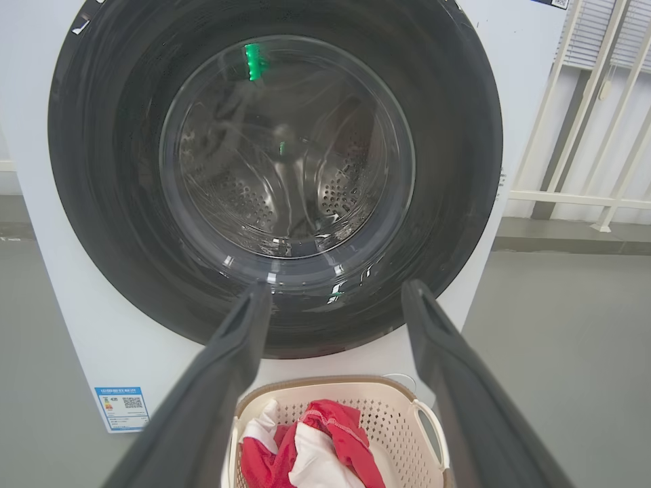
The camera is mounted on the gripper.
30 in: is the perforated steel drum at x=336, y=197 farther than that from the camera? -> Nope
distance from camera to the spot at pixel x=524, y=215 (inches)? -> Approximately 58.5 in
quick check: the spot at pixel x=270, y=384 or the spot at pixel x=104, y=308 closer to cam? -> The spot at pixel x=104, y=308
